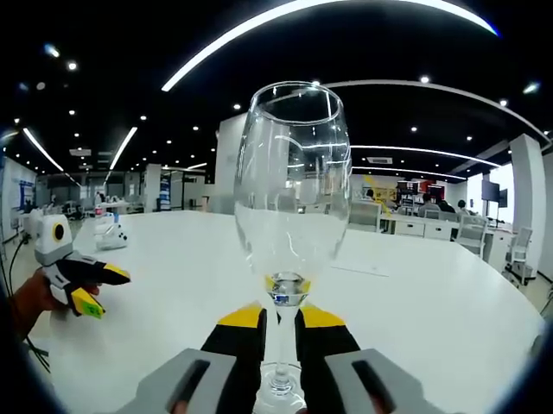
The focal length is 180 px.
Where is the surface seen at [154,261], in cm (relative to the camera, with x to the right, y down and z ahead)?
(-31.3, 10.5, 37.5)

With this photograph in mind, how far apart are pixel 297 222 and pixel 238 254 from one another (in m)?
0.441

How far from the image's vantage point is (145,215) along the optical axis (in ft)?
4.016

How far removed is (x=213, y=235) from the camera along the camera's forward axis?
703mm

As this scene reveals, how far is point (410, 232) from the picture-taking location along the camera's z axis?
5.512ft

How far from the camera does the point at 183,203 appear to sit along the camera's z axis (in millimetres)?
4715

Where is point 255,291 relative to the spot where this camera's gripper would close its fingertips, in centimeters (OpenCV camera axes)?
(-5.3, 7.0, 17.7)

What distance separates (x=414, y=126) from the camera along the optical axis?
2785 millimetres

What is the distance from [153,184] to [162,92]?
351.8cm

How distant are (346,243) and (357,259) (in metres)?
0.173

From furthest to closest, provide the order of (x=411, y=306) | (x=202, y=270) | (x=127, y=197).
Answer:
1. (x=127, y=197)
2. (x=202, y=270)
3. (x=411, y=306)

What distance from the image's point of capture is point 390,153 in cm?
433.2

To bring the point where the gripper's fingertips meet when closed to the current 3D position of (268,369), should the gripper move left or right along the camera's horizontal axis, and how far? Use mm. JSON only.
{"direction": "left", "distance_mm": 22}

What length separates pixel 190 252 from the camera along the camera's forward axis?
0.484m

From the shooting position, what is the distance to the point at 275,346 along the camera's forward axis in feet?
0.570

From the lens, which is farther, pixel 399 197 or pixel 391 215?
pixel 399 197

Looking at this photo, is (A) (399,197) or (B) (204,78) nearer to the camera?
(B) (204,78)

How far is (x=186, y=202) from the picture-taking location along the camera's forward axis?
4709 mm

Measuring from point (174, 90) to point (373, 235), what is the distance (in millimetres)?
3503

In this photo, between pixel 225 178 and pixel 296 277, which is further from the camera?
pixel 225 178

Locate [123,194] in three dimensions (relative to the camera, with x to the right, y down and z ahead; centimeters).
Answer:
(-534.7, -87.8, 455.9)

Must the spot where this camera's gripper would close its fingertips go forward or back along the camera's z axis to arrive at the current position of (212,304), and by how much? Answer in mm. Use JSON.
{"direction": "forward", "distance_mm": 120}

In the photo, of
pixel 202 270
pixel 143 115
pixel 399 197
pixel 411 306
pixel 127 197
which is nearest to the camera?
pixel 411 306

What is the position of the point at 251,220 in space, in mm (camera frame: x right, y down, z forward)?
(-12, 0, 82)

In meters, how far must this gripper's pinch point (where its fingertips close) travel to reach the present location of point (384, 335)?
0.164

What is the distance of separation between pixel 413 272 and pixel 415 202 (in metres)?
4.314
